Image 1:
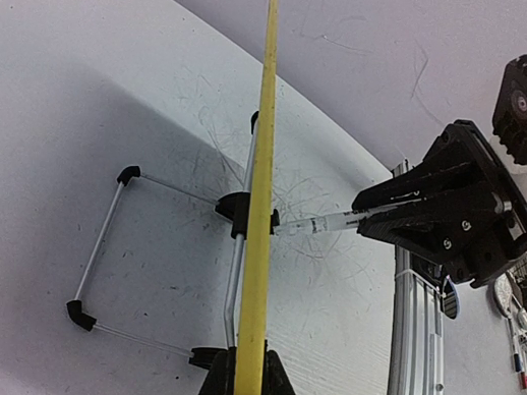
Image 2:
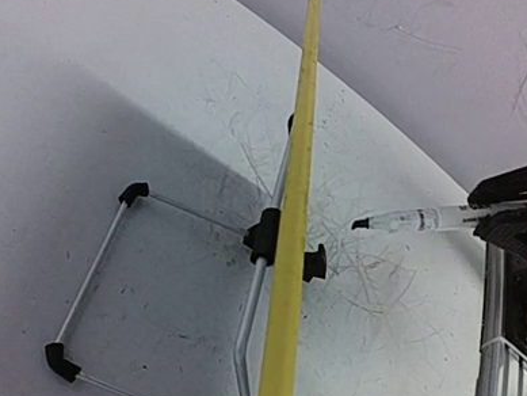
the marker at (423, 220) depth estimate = 7 inches
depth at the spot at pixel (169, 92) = 18 inches
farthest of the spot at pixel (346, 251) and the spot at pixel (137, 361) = the spot at pixel (346, 251)
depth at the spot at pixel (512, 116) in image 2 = 24 inches
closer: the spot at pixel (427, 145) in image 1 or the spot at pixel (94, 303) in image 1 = the spot at pixel (94, 303) in image 1
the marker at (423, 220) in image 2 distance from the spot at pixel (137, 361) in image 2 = 8 inches
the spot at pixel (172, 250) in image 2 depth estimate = 13 inches
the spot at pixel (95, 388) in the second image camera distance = 10 inches
